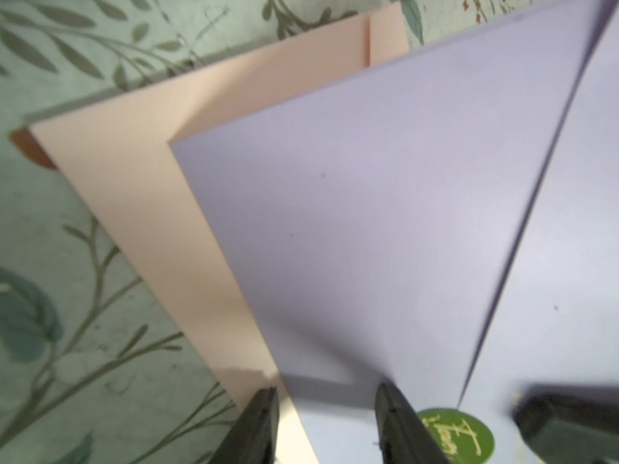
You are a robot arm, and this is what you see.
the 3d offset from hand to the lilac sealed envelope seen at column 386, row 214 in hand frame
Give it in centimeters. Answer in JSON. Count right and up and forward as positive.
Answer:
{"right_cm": 1.3, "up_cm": 6.3, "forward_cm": 0.4}
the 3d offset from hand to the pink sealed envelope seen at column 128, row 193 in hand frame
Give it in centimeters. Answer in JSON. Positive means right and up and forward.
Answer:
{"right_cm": -4.9, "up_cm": 6.9, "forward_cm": 0.2}
